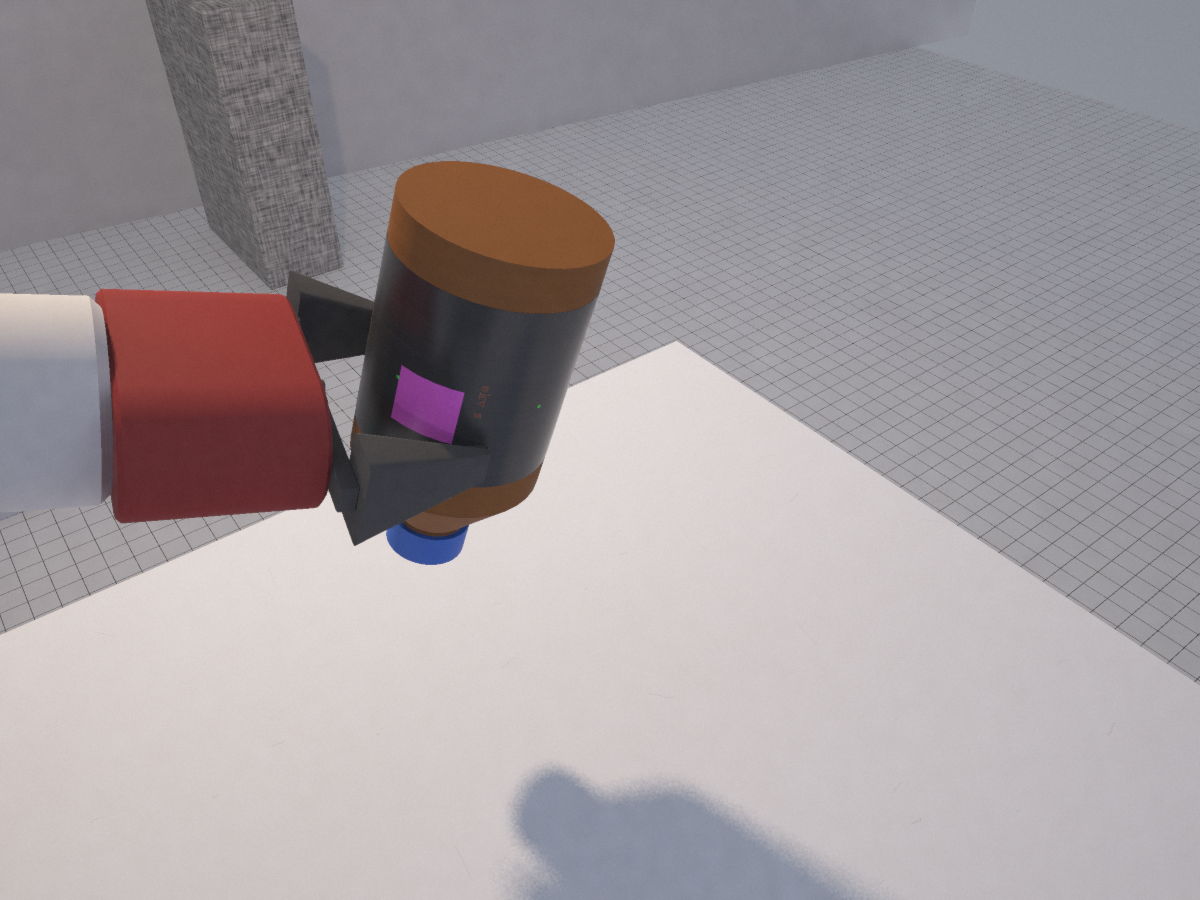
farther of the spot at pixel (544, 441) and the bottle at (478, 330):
The spot at pixel (544, 441)
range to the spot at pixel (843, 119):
3.52 m
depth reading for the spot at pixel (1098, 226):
2.84 m
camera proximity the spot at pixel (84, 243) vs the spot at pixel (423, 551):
The spot at pixel (423, 551)
